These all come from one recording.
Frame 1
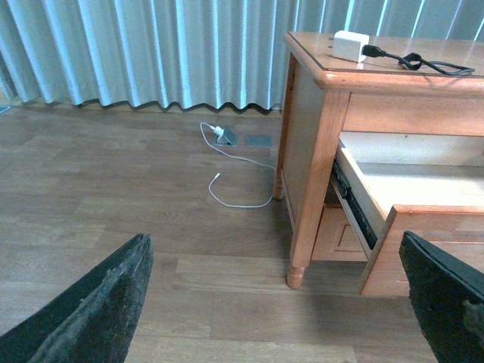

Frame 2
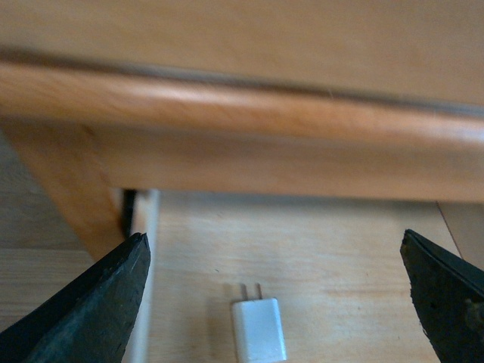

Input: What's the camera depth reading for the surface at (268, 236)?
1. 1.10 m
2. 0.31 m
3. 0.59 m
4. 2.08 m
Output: 2
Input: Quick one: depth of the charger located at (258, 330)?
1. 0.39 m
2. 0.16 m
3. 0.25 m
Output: 3
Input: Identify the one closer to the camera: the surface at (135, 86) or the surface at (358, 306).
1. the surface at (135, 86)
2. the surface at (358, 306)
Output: 1
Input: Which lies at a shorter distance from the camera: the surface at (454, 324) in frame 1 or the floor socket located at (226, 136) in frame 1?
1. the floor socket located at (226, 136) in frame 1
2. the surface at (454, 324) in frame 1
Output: 2
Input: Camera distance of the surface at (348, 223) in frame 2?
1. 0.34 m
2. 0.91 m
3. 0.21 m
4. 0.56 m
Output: 1
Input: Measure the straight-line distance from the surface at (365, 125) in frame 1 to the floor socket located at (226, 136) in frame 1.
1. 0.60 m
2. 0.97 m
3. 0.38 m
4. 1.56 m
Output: 2
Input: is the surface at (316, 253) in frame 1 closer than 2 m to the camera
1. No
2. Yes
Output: 2
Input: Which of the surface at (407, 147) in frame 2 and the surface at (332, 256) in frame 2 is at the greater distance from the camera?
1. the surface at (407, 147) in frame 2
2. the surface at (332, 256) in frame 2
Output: 2
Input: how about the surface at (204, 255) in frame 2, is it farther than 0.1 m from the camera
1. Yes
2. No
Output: 1
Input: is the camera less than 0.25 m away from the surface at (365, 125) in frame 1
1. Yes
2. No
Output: 2
